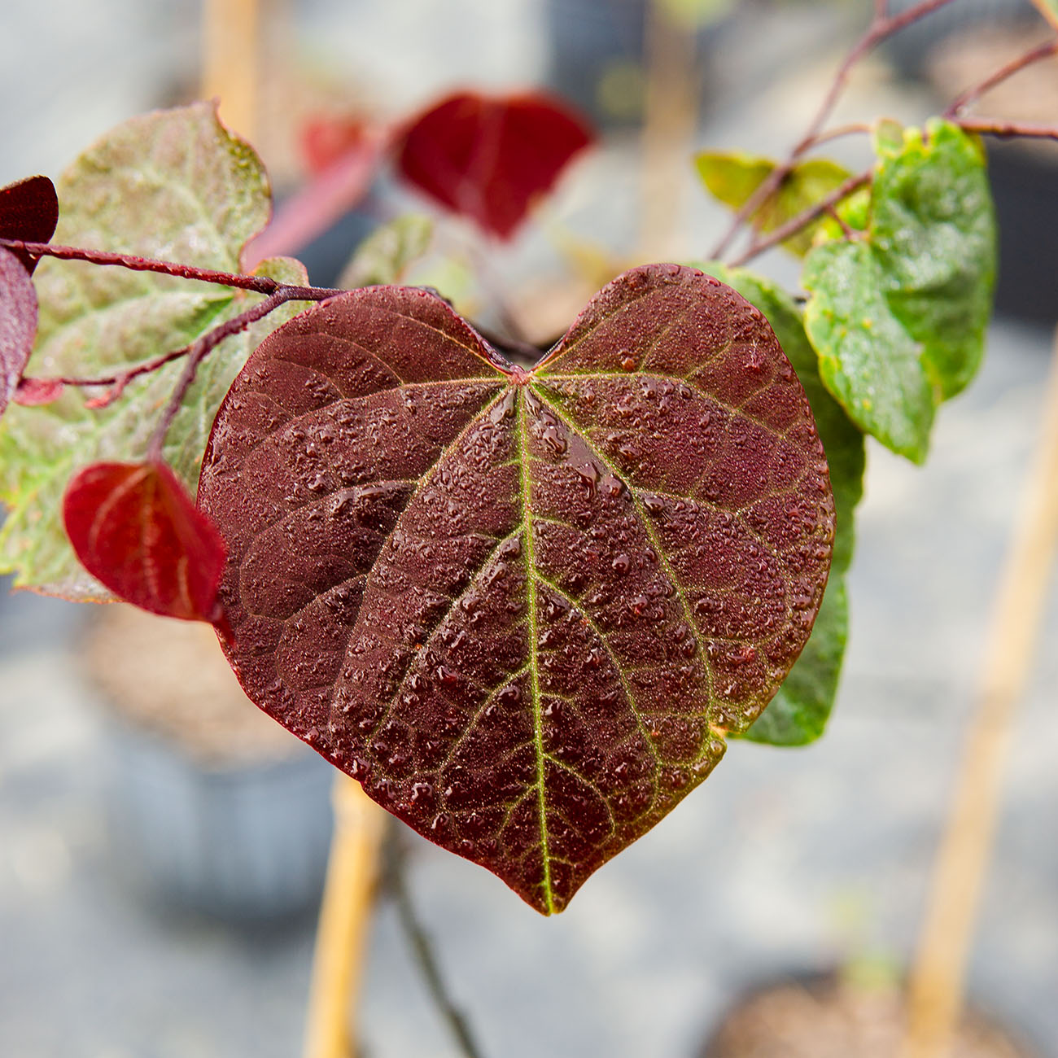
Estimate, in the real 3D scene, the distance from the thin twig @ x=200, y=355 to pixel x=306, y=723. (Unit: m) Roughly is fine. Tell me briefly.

The estimated distance from pixel x=306, y=723 to the thin twig @ x=200, y=355 is 0.05 metres.

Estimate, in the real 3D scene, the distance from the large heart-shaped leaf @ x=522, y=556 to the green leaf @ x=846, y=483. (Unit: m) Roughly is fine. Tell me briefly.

The estimated distance from the green leaf @ x=846, y=483 to the large heart-shaped leaf @ x=522, y=556 is 0.08 metres.

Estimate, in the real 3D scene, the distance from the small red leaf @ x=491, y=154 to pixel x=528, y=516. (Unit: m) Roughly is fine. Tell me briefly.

The estimated distance from pixel x=528, y=516 to the small red leaf @ x=491, y=154 is 0.20 metres.

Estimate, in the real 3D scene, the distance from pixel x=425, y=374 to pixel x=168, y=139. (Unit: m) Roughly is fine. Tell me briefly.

The estimated distance from pixel x=168, y=139 to pixel x=425, y=374 is 0.08 metres.

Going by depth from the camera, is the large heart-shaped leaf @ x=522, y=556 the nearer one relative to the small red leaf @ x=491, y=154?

yes

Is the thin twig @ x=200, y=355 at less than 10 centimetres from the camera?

no

